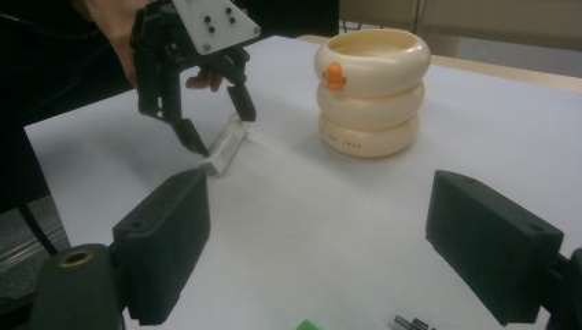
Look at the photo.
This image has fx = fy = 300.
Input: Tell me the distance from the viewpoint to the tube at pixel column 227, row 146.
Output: Approximately 31 centimeters.
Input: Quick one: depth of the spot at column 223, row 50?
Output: 29 centimeters from the camera.
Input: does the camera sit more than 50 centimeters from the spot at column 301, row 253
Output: no
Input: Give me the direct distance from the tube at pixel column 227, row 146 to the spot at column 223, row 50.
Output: 9 centimeters or so.
